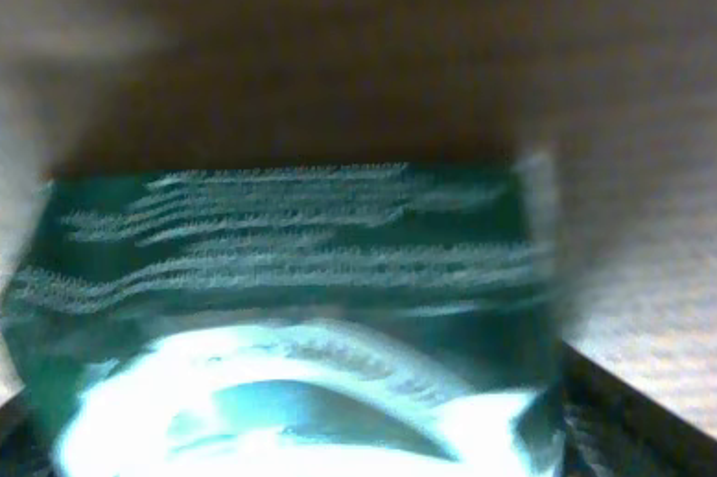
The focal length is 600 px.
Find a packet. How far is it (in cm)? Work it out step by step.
Position in the image: (282, 341)
Opposite edges: (9, 350), (556, 332)
Apparent size = √((556 - 9)² + (350 - 332)²) = 547 px
True size ≈ 5.9 cm
Distance from the camera = focal length × true size / apparent size = 600 × 5.9 / 547 = 6.5 cm
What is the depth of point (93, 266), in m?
0.067
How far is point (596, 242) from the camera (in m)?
0.080
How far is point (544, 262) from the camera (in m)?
0.083
